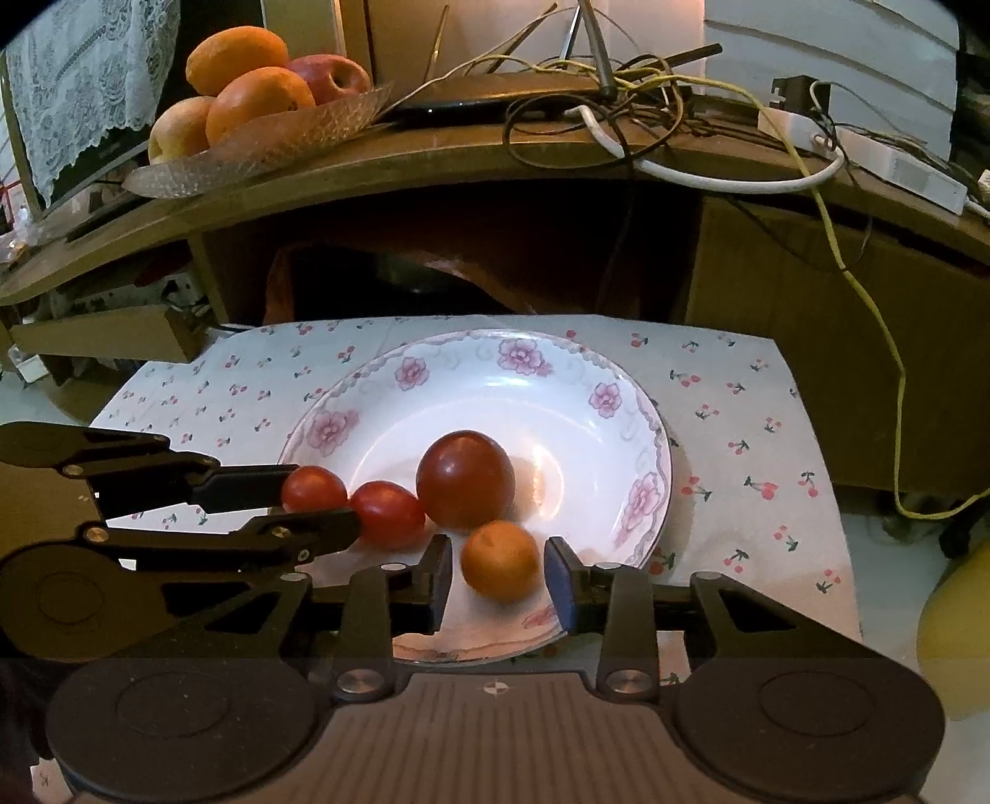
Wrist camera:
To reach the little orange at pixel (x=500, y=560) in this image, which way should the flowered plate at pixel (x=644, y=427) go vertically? down
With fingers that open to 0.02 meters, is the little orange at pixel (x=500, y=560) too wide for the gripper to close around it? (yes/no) Yes
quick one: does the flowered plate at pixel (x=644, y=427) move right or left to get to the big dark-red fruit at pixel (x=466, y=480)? left
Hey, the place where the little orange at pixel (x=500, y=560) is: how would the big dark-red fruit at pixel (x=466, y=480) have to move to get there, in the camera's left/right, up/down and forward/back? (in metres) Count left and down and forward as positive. (-0.013, +0.028, -0.016)
